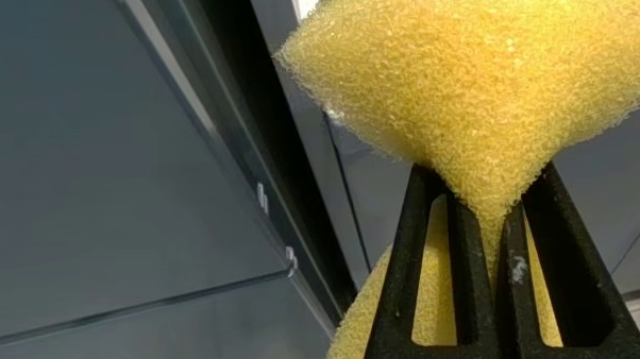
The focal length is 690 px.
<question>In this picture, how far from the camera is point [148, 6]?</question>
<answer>Approx. 210 mm.</answer>
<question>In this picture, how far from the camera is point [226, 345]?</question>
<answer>Approx. 524 mm.</answer>
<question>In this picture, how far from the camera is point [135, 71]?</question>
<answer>Approx. 216 mm.</answer>
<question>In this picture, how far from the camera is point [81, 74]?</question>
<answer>Approx. 214 mm.</answer>
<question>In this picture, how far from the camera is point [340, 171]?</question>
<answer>Approx. 457 mm.</answer>
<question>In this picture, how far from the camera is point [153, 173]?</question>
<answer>Approx. 274 mm.</answer>
